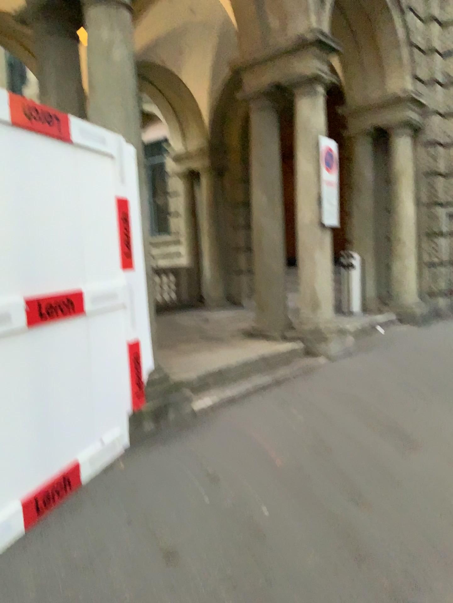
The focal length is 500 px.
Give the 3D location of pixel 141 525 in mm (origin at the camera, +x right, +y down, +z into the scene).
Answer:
(-421, 1158, 2516)

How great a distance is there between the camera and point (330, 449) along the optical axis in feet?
11.2

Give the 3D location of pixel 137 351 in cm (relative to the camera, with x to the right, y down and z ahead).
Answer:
(-62, 39, 351)

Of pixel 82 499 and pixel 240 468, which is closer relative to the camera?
pixel 82 499

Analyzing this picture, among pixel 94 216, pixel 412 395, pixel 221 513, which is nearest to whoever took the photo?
pixel 221 513

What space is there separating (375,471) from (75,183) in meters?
2.47

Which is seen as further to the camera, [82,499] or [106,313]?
[106,313]

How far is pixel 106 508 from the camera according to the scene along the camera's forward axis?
8.83ft

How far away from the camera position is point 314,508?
2617 mm

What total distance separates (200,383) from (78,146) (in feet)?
8.15

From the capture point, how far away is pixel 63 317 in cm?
274

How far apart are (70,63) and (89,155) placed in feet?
5.43

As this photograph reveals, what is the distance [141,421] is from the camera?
12.0 ft

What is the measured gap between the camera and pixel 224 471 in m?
3.11

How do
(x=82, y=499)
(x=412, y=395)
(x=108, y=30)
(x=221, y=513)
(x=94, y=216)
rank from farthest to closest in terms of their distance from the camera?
(x=412, y=395) → (x=108, y=30) → (x=94, y=216) → (x=82, y=499) → (x=221, y=513)

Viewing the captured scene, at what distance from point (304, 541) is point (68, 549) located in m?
1.10

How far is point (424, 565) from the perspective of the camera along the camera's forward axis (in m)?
2.12

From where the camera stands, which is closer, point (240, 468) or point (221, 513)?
point (221, 513)

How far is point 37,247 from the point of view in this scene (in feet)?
8.41

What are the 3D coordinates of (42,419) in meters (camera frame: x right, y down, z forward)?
(-0.94, 0.64, 2.59)

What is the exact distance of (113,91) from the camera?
377 centimetres

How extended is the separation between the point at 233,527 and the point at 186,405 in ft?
5.40

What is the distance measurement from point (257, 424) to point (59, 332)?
74.2 inches
